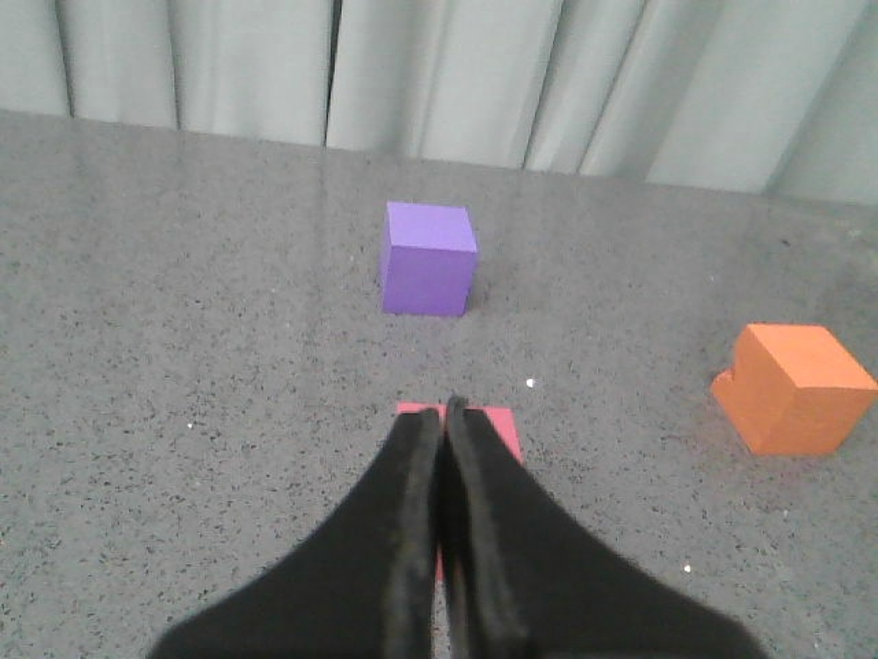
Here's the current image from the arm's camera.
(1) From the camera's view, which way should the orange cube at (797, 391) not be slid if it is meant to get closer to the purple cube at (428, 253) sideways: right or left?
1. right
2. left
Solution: 1
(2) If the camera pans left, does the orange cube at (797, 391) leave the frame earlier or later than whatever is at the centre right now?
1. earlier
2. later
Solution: 1
